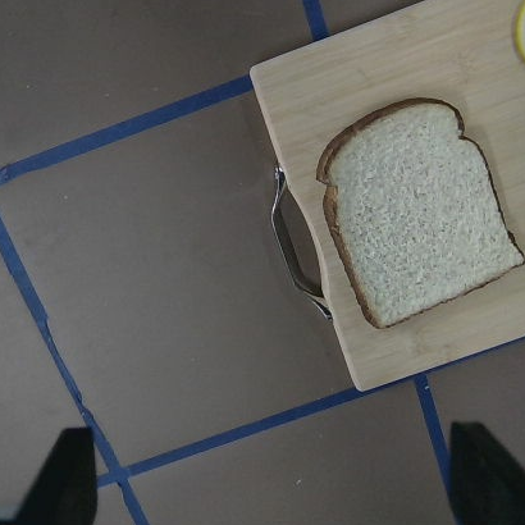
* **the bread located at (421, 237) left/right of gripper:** right
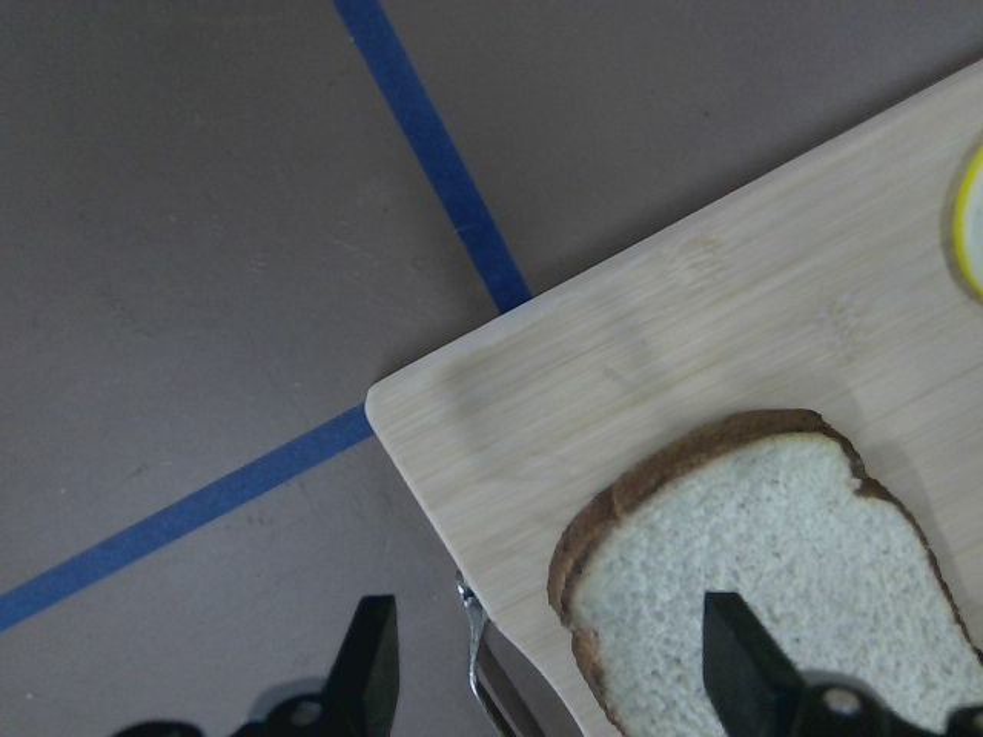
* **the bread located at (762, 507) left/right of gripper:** right
